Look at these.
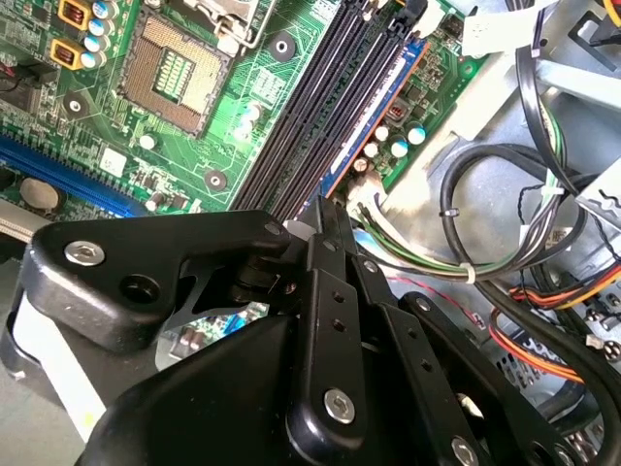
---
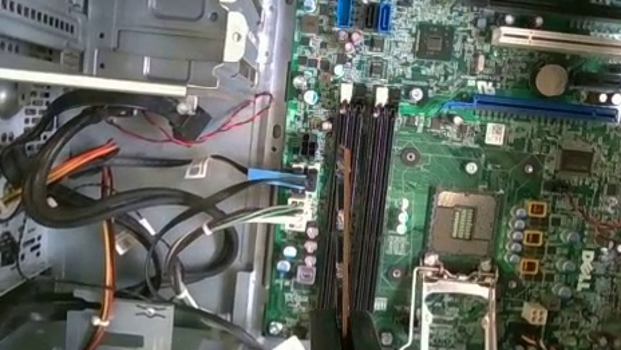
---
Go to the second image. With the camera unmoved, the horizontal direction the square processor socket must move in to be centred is left.
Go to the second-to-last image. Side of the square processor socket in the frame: left.
